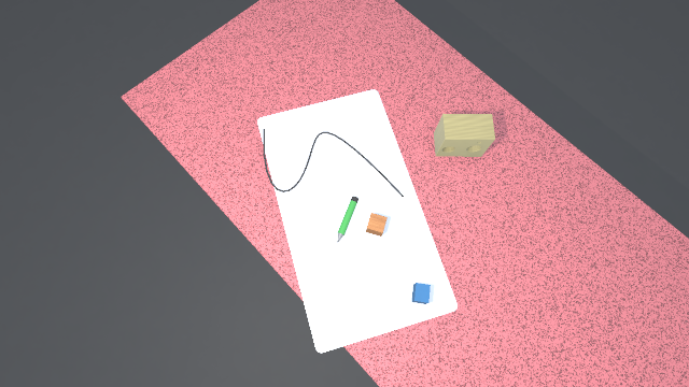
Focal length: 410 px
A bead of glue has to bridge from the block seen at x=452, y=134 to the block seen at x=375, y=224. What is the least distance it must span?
~23 centimeters

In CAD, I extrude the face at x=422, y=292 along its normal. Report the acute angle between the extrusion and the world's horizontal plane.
~90 degrees

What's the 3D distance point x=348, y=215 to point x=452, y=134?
~32 centimeters

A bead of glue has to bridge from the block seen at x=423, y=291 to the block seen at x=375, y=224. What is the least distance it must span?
~14 centimeters

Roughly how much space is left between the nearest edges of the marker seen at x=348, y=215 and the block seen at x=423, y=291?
~20 centimeters

